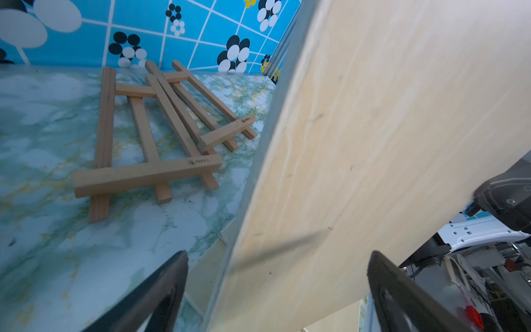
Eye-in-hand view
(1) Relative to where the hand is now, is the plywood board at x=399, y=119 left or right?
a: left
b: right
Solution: b
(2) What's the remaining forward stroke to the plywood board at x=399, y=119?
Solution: 1.4 cm
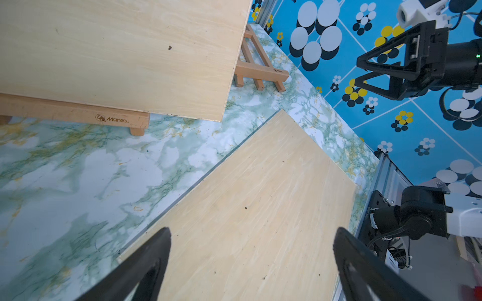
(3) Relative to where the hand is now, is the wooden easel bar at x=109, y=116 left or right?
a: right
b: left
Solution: b
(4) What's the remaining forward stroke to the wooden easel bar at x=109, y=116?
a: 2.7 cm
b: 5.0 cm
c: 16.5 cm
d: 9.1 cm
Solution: c
